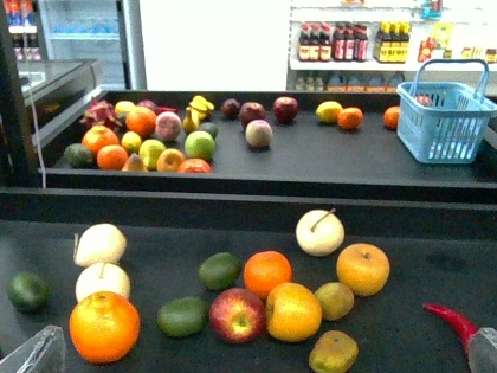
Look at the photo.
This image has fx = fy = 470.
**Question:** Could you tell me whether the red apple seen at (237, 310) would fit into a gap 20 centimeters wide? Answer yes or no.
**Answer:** Yes.

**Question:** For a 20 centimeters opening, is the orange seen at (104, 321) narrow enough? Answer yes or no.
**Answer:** Yes.

